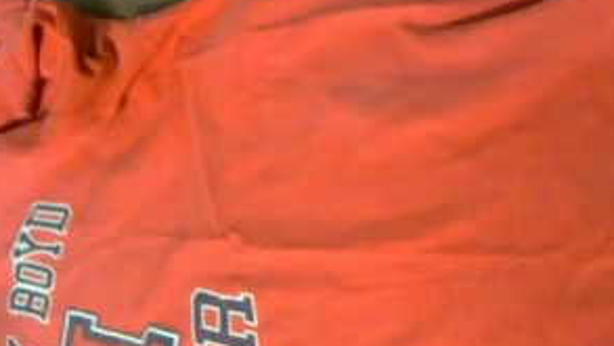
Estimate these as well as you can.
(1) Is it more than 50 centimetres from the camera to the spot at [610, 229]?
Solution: No.
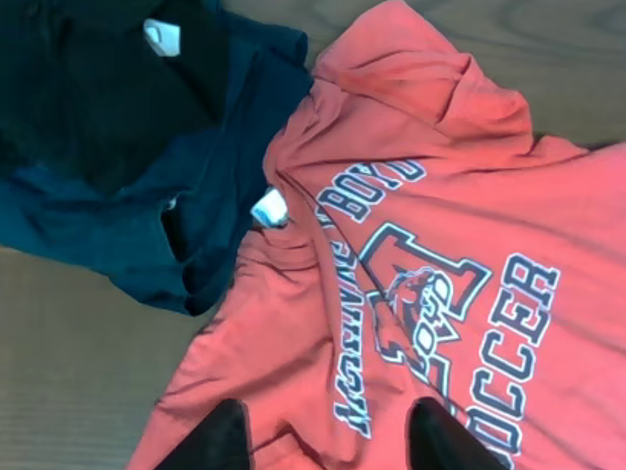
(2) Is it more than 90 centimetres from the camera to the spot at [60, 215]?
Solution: No.
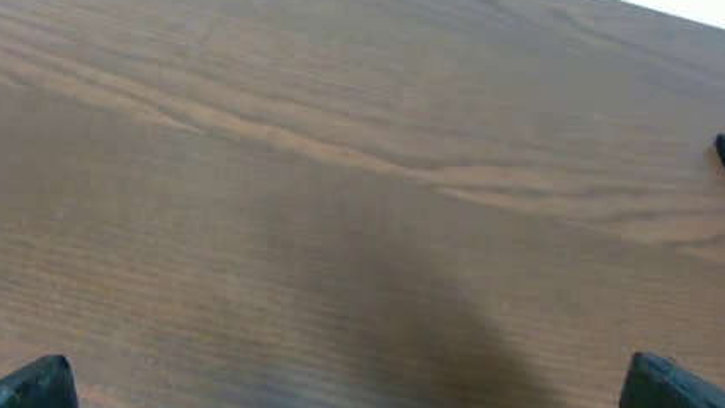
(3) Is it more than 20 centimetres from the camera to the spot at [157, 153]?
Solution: Yes.
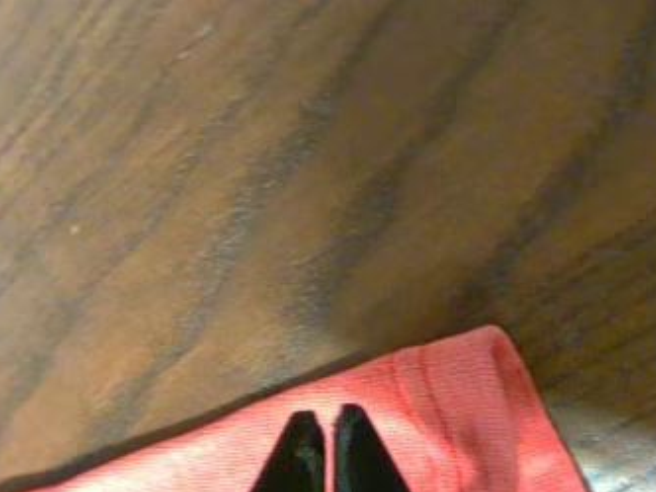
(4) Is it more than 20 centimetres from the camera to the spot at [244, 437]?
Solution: No.
